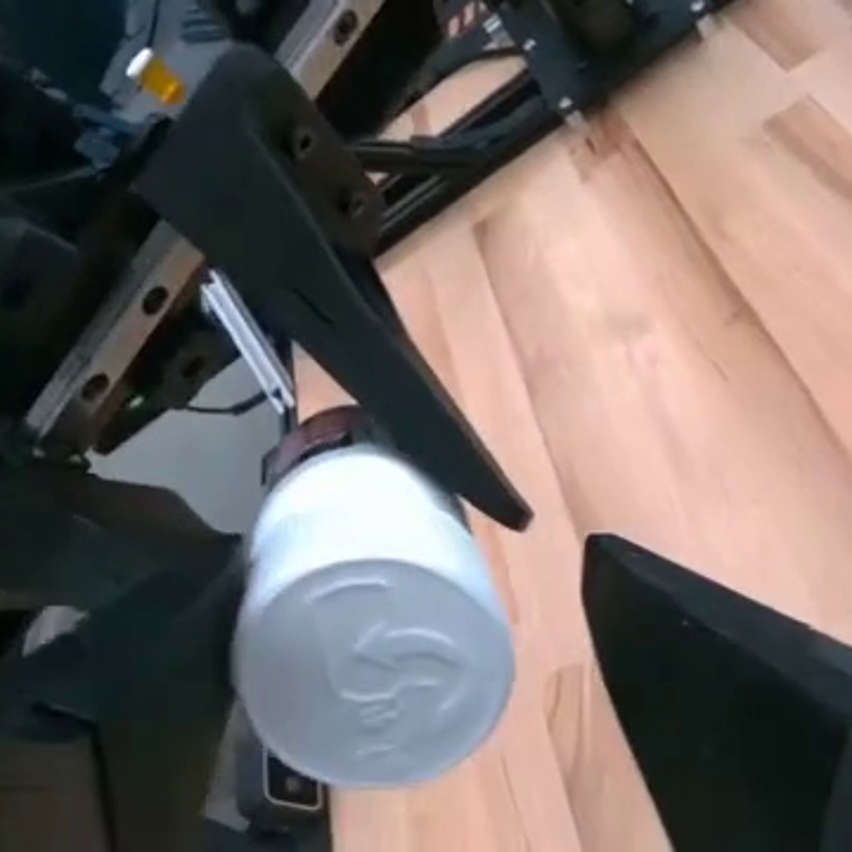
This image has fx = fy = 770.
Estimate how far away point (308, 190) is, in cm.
13.5
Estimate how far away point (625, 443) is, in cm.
44.1
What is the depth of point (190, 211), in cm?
11.8
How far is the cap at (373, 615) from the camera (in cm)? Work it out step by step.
Real size ≈ 3.2 cm
Edge pixels: (233, 685), (483, 561)
Size in the image = sqrt((483 - 233)^2 + (685 - 561)^2) = 279 px
Depth = focal length * real size / size in the image = 770 * 3.2 / 279 = 8.8 cm
